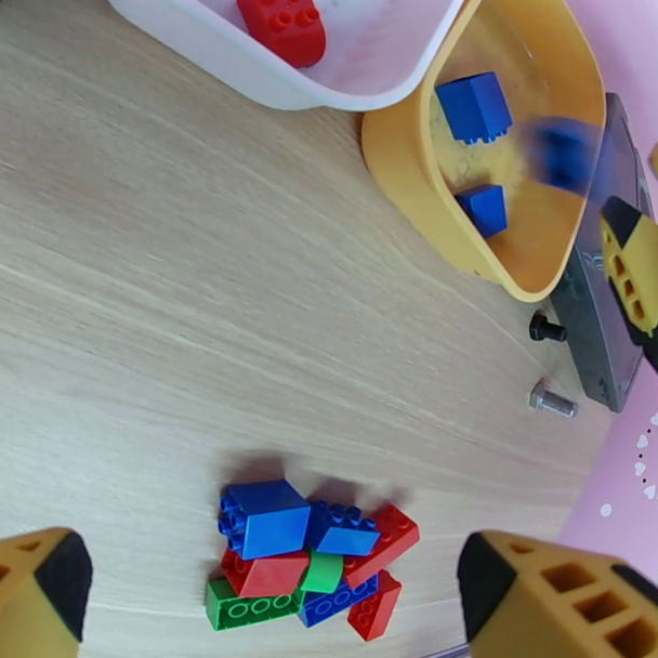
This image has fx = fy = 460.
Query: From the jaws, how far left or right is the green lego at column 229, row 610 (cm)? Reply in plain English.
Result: The side offset from the fingertips to the green lego at column 229, row 610 works out to 3 centimetres left.
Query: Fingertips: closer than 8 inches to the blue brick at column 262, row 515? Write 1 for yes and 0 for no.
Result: 1
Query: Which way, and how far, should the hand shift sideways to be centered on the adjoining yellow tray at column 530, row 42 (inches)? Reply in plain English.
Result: Lining my fingers up with the adjoining yellow tray at column 530, row 42 takes a sideways move of 9 inches right.
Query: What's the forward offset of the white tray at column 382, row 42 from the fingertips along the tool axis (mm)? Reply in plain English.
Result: Along where the gripper points, the separation between its tips and the white tray at column 382, row 42 is 188 millimetres.
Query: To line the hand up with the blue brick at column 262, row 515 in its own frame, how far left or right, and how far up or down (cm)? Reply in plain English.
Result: To line the gripper up with the blue brick at column 262, row 515 in its own frame, it should move 1 centimetre left and 10 centimetres down.
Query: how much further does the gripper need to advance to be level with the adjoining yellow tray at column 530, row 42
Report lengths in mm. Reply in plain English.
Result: The forward offset of the adjoining yellow tray at column 530, row 42 from the gripper's fingertips along the gripper's axis is 289 millimetres.
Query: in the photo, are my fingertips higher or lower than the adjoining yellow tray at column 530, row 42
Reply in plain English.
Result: In the photo, the fingertips appear lower than the adjoining yellow tray at column 530, row 42.
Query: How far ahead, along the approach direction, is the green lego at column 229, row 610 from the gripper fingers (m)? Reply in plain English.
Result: Depth-wise, along the approach, the green lego at column 229, row 610 lies in front of the fingers by 0.08 metres.
